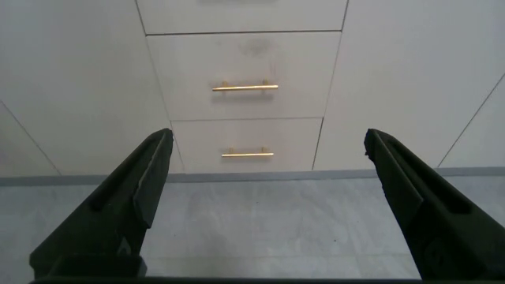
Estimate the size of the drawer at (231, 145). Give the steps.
Actual size: about 35.8 cm
Edge pixels: (179, 147), (315, 144)
Size in the image = sqrt((315 - 179)^2 + (147 - 144)^2) = 136 px
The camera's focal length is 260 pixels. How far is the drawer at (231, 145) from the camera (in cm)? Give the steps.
Depth = focal length * actual size / size in the image = 260 * 35.8 / 136 = 68.4 cm
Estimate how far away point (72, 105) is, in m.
0.58
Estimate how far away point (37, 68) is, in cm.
51.9
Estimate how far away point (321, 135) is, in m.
0.67
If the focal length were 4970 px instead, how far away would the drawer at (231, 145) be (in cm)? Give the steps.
Depth = focal length * actual size / size in the image = 4970 * 35.8 / 136 = 1308.3 cm
